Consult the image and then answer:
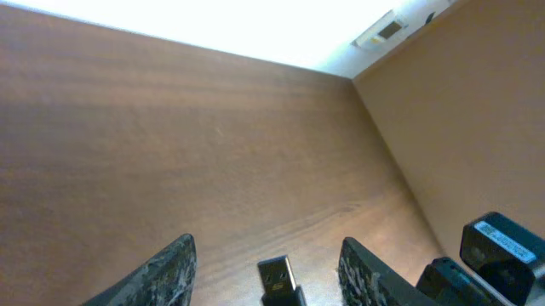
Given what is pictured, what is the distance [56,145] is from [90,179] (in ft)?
0.172

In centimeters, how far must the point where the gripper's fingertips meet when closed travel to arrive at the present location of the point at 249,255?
33.7

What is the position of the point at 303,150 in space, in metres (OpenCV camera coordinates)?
(0.068, -0.008, 0.623)

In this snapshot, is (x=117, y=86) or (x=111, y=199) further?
(x=117, y=86)

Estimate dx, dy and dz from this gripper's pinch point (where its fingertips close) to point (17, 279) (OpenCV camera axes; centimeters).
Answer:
(-22.6, 7.8, 14.8)

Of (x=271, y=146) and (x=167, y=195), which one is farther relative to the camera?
(x=271, y=146)

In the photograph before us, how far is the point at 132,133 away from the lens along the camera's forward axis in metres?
0.375

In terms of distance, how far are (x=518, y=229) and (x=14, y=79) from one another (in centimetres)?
48.5

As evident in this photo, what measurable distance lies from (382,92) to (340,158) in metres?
0.417

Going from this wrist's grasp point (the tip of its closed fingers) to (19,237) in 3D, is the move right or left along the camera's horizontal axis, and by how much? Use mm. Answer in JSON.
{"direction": "left", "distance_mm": 236}

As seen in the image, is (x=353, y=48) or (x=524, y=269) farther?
(x=353, y=48)

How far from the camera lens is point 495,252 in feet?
0.562

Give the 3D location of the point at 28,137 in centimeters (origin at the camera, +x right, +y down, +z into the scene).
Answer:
(-26.4, -1.8, 29.5)

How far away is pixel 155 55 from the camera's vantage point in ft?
1.522

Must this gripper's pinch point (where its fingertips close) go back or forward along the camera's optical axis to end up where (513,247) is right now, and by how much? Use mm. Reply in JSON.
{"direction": "forward", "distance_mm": 67}

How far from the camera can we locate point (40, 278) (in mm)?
252

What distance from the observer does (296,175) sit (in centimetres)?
56.5

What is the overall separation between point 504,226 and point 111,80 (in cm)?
45.9

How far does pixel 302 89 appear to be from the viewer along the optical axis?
74.8 cm

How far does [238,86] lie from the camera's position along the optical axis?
0.573 meters

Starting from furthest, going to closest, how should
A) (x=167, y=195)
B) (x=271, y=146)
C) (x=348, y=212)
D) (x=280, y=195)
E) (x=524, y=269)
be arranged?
(x=348, y=212) > (x=271, y=146) > (x=280, y=195) > (x=167, y=195) > (x=524, y=269)

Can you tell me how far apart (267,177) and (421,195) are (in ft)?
2.170

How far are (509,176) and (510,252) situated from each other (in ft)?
2.628

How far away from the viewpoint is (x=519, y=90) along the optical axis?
2.442ft

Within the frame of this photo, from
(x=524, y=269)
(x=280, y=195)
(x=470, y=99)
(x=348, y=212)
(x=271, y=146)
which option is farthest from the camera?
(x=470, y=99)

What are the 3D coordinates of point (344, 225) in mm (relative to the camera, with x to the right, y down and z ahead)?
(154, 156, 596)

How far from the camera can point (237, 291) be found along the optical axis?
37.0cm
